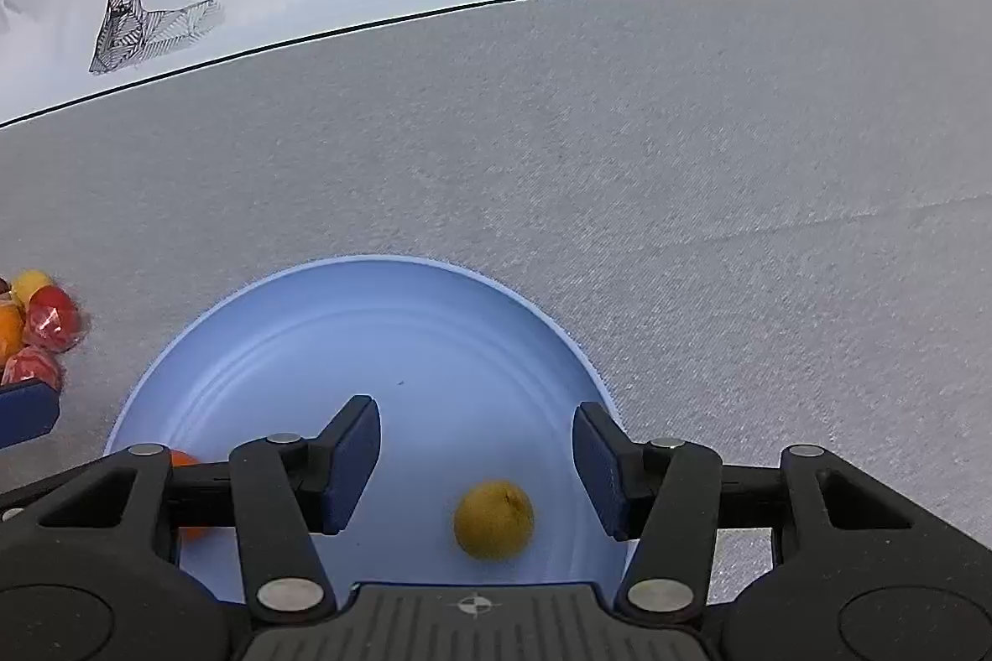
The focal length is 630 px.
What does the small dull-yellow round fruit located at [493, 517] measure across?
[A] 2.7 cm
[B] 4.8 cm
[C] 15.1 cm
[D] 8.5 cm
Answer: A
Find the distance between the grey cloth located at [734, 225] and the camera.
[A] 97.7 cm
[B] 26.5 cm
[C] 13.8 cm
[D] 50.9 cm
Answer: B
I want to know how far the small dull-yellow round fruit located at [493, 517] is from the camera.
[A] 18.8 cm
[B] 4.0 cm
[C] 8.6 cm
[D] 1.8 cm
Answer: A
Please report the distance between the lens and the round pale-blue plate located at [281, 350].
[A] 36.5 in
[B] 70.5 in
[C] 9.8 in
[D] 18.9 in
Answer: C
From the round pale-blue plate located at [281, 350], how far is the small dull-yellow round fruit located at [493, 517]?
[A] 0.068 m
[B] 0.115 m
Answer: B
